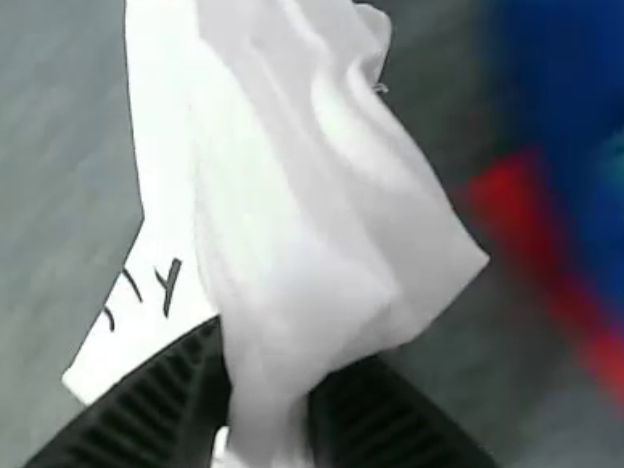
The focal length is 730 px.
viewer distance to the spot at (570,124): 0.184 metres
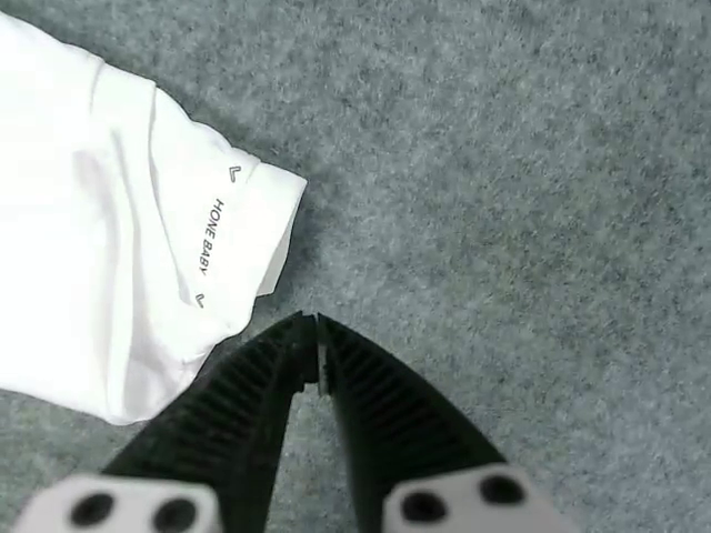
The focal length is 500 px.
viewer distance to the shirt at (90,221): 0.180 metres
